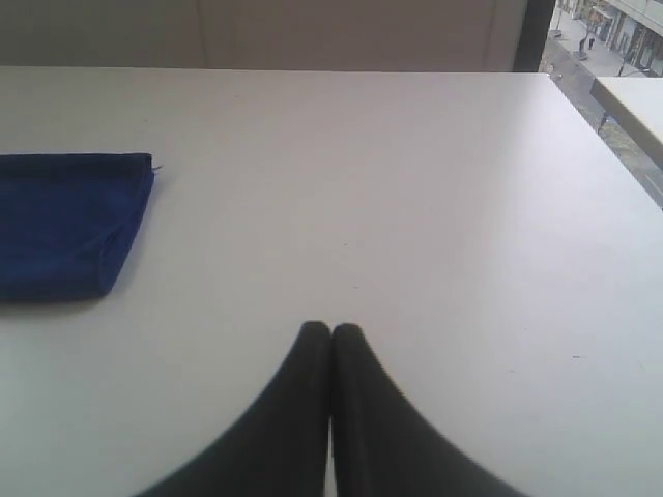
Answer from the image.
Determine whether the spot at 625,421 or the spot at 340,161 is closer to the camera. the spot at 625,421
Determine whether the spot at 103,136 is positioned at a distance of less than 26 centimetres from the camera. no
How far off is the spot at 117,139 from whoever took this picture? around 53.5 centimetres
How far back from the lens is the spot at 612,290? around 35.7 centimetres
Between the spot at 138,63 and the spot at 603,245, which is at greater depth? the spot at 138,63
